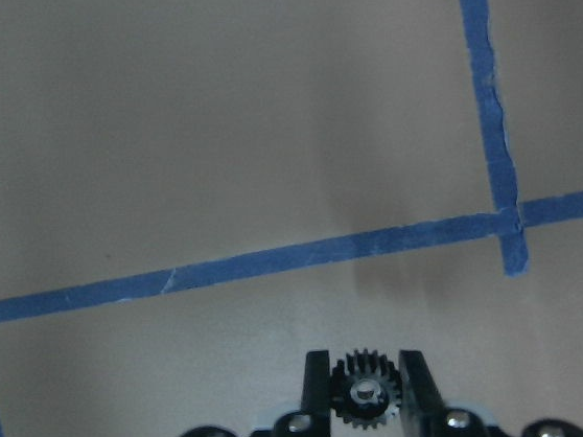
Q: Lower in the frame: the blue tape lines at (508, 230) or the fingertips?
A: The fingertips
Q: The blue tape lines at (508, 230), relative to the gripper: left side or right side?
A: Right
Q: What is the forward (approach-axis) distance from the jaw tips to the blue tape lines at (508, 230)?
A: About 3.2 centimeters
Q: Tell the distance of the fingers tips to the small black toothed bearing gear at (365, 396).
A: About 2.2 centimeters
